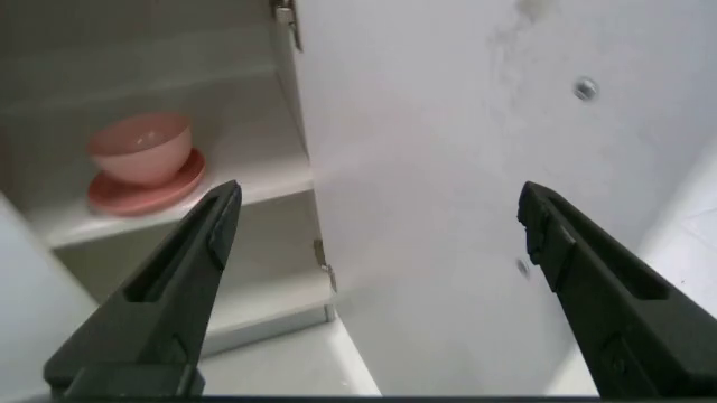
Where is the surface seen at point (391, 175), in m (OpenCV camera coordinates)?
(0.029, -0.023, 0.299)

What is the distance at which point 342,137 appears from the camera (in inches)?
14.54

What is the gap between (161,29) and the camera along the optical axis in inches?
30.30

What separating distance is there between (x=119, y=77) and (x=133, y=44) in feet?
0.293

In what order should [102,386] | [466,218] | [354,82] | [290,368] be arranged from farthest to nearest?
[290,368]
[354,82]
[466,218]
[102,386]

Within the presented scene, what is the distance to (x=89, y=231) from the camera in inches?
19.33

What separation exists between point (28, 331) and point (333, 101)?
0.578 meters

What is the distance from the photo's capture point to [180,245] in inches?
3.74

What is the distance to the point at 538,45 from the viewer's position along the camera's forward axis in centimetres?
14.1

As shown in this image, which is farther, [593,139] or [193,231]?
[593,139]

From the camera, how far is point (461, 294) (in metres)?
0.261

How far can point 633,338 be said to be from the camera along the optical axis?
0.232 ft

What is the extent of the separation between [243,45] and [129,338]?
905 millimetres

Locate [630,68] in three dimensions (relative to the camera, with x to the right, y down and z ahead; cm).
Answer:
(8.9, -4.4, 11.6)

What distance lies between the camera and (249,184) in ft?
1.774

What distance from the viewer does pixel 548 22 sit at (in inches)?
5.30

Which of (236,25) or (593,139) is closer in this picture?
(593,139)

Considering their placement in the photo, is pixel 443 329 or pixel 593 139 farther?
pixel 443 329

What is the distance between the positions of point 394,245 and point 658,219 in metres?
0.232

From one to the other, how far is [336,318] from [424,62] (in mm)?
710

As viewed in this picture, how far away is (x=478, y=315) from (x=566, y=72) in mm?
169

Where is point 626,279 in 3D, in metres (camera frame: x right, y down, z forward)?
(0.063, 0.018, 0.084)

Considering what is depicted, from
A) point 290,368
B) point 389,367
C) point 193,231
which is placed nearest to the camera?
point 193,231
